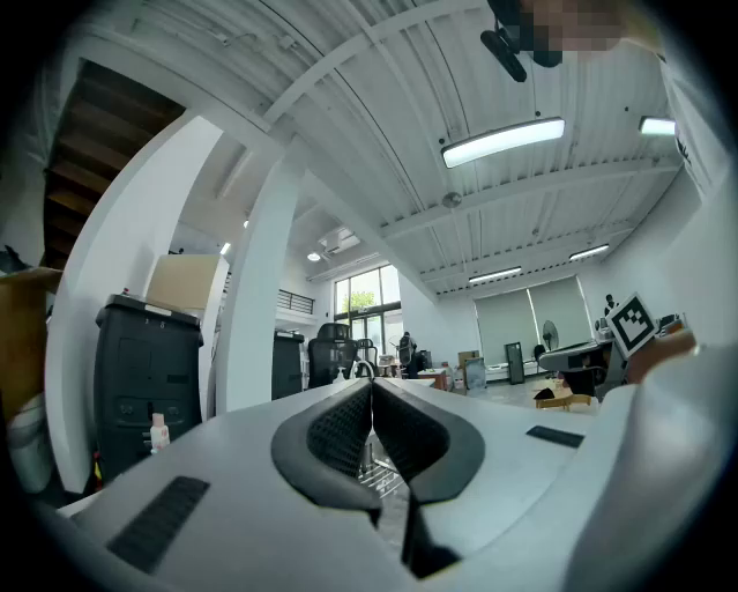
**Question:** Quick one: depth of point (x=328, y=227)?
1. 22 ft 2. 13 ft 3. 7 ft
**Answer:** 1

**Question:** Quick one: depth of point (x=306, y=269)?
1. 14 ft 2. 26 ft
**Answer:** 2

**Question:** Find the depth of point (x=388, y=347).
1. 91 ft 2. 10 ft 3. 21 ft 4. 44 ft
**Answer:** 3

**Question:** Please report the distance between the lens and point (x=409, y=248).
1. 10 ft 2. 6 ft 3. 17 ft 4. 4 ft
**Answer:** 1

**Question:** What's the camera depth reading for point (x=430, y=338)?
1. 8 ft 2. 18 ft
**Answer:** 2

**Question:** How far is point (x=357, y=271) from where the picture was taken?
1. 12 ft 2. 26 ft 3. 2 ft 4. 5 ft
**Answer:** 2

